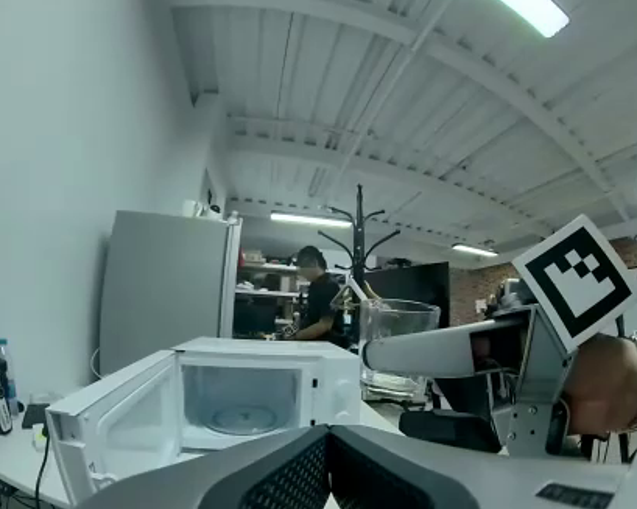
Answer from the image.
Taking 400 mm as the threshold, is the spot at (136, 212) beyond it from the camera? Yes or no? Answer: yes
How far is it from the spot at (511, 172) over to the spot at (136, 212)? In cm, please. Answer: 352.0 cm
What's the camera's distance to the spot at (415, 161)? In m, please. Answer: 2.657 m
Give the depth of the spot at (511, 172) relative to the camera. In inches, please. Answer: 93.6 in
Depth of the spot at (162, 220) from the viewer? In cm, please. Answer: 89.6 cm
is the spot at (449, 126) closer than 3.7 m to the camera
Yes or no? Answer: yes
